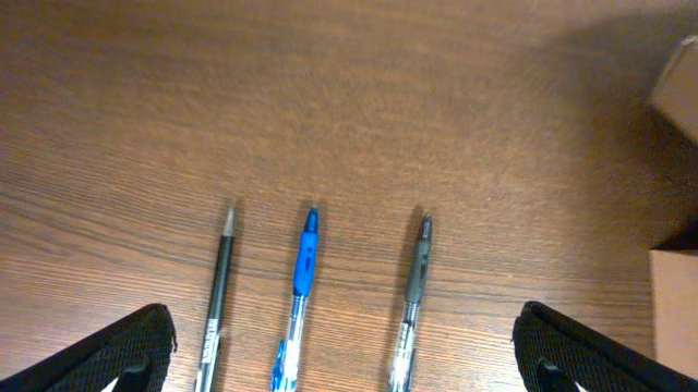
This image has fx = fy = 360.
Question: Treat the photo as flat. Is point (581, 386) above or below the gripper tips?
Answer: Point (581, 386) appears below the gripper tips in the photo.

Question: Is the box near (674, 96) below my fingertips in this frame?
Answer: Nope.

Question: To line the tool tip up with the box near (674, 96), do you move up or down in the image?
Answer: Pointing the TCP at the box near (674, 96) means moving it in the image up.

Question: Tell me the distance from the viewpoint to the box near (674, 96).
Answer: Looking through the camera, the box near (674, 96) is about 210 mm away.

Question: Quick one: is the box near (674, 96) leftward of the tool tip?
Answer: nope

